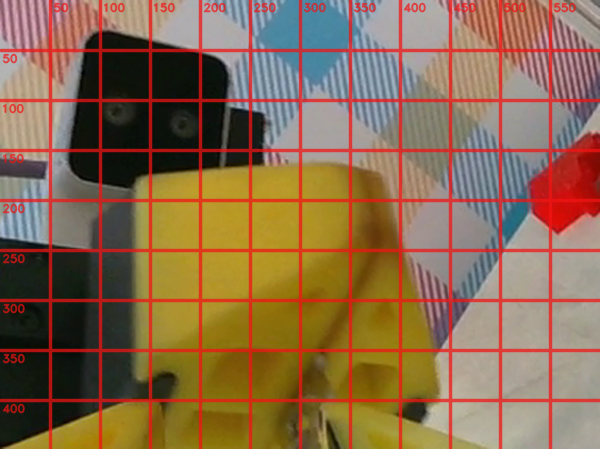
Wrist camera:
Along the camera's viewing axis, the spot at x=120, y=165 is 177 mm out.
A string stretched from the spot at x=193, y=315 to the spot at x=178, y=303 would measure 3 mm.
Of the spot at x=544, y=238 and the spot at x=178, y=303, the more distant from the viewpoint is the spot at x=544, y=238.
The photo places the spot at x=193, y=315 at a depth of 97 mm.
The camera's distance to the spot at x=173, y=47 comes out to 185 mm.
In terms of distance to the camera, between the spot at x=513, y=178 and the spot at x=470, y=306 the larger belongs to the spot at x=513, y=178.
